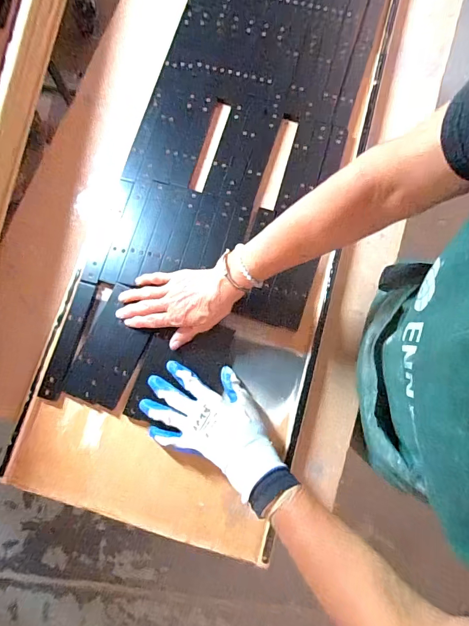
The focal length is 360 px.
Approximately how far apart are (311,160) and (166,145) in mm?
255

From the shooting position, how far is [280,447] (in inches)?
21.25

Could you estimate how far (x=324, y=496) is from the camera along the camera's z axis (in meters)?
0.54

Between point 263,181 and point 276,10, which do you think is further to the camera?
point 276,10

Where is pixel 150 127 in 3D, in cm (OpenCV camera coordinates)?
(-15.2, -33.4, 65.0)

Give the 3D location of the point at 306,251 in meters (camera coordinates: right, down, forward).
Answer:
(0.083, -0.073, 0.428)

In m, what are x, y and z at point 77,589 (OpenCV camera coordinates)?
(-0.535, 0.938, 1.234)

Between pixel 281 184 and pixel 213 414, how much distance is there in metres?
0.40

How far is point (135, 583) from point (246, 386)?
1152 mm

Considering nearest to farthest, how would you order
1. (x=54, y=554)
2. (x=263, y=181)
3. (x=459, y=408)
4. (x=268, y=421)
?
(x=459, y=408) < (x=268, y=421) < (x=263, y=181) < (x=54, y=554)

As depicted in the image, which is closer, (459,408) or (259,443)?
(459,408)

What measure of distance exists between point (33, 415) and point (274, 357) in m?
0.38

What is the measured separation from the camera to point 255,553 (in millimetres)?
518

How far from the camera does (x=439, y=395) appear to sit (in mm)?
261

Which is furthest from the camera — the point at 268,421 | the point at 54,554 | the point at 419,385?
the point at 54,554

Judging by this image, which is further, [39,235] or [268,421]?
[39,235]

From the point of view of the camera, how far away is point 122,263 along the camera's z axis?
59.7 cm

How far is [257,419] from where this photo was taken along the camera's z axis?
0.49 meters

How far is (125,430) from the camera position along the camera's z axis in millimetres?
548

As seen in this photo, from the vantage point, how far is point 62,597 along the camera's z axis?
4.116ft

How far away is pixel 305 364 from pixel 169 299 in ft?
0.77

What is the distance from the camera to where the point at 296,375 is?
1.876 ft

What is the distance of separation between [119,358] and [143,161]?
34.5cm
